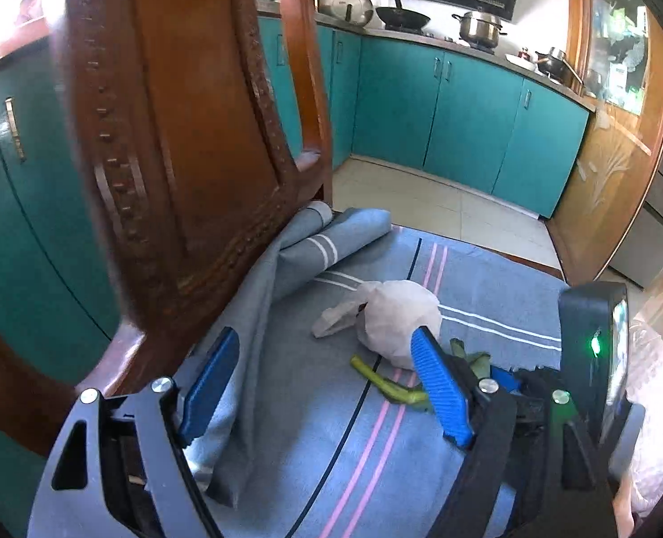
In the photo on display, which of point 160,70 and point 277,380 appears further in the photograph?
point 277,380

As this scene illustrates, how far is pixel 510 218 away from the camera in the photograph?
1257 millimetres

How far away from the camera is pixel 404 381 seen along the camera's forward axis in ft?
0.713

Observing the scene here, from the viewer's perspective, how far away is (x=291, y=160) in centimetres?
24.0

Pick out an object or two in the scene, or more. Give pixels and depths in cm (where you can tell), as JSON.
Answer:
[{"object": "blue striped cloth", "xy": [335, 464], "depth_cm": 16.6}, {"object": "knotted white plastic bag", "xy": [400, 323], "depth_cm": 19.8}, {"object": "wooden door", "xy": [612, 160]}]

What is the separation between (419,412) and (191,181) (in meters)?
0.235

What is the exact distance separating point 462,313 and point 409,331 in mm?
110

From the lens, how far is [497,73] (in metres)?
0.887

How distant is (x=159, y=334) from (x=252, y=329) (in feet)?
0.212

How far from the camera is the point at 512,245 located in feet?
3.593

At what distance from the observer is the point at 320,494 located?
14.7cm

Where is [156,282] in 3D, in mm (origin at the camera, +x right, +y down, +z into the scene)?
(-93, 8, 125)

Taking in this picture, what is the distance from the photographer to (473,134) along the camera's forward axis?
1.155 m

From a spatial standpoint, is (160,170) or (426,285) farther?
(426,285)

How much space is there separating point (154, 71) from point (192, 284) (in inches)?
4.94

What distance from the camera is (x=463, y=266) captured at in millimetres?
313

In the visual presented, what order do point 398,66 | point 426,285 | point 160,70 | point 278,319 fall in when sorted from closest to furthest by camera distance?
point 160,70, point 278,319, point 426,285, point 398,66

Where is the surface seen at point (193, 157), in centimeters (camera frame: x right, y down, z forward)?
(-7.9, -6.4, 13.5)
